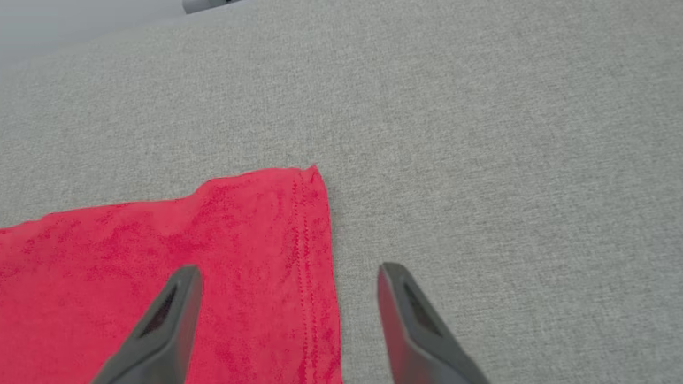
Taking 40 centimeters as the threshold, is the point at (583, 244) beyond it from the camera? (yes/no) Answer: No.
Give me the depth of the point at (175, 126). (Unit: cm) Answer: 28.9
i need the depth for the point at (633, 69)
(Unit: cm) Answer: 27.5
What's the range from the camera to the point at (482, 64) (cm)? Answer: 29.0
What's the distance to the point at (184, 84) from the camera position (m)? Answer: 0.316
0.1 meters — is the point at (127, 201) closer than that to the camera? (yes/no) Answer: No.
